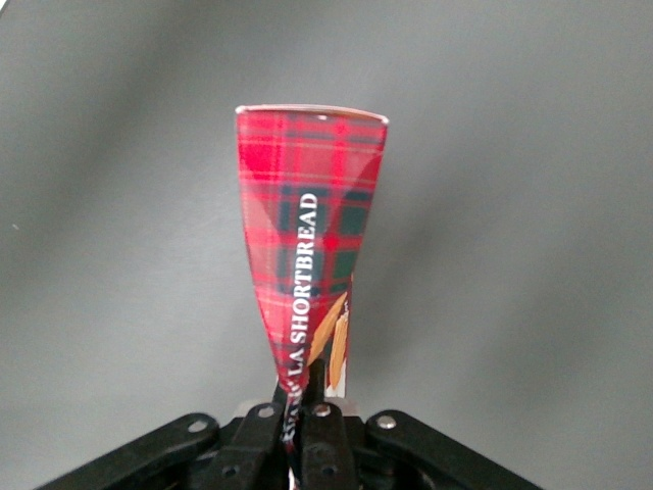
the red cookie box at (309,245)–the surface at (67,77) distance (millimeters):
335
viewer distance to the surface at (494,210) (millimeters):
360
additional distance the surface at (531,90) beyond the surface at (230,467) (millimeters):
259
